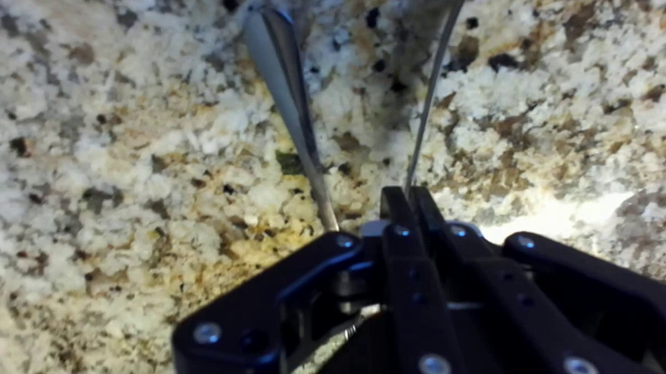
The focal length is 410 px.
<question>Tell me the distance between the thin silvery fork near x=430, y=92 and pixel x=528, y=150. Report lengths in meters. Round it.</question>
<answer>Approximately 0.05 m.</answer>
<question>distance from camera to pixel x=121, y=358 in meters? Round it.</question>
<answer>The camera is 0.26 m from pixel x=121, y=358.</answer>
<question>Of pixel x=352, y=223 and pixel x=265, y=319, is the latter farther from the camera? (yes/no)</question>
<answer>No.</answer>
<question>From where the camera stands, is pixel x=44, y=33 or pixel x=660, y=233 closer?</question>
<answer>Pixel x=44, y=33 is the nearer one.</answer>
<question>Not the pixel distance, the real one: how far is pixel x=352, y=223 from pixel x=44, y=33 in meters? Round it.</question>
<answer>0.16 m</answer>
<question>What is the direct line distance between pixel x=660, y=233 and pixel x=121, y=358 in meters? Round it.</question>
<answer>About 0.31 m, straight-line.</answer>
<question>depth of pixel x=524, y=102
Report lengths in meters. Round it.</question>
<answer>It's roughly 0.18 m from the lens.</answer>
